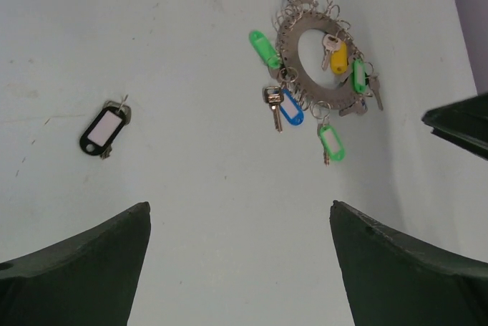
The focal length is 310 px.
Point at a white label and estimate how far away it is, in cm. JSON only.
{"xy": [99, 136], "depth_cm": 25.8}
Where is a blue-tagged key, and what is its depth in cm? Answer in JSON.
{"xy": [290, 107], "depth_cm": 36.7}
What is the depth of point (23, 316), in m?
0.063
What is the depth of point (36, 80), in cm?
24.5
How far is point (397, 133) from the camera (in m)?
0.467
